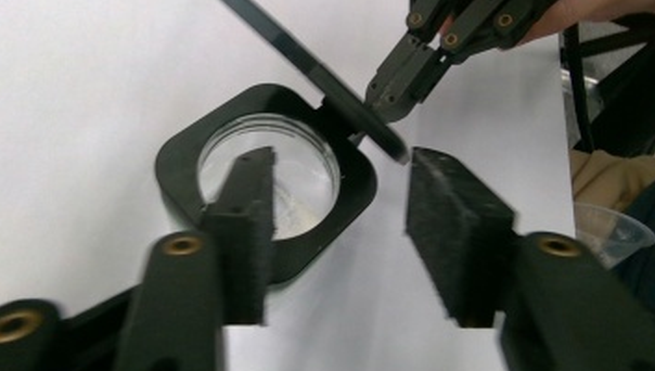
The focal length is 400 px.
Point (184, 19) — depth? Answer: about 28.8 cm
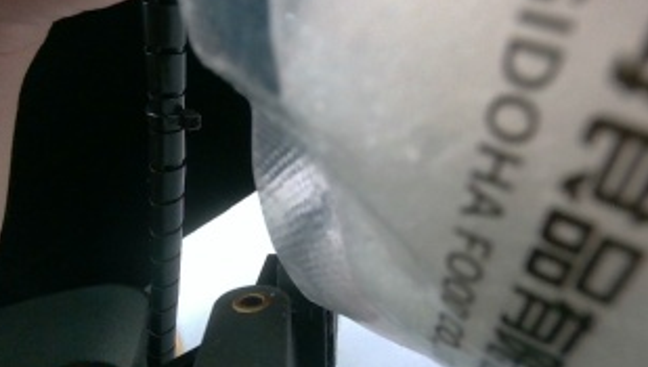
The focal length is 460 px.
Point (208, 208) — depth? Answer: about 37.5 cm
